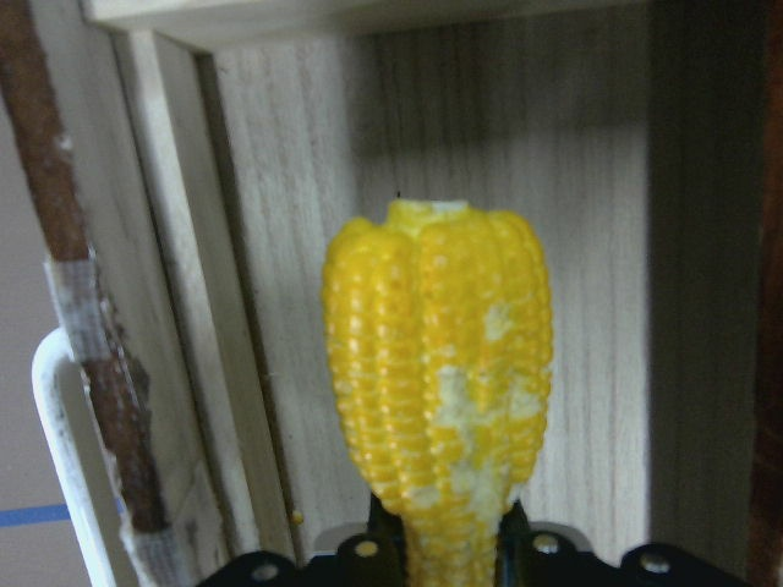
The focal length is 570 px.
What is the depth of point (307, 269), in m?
0.182
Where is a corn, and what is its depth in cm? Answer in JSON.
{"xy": [436, 294], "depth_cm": 10.4}
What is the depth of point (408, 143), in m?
0.175
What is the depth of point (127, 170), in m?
0.126
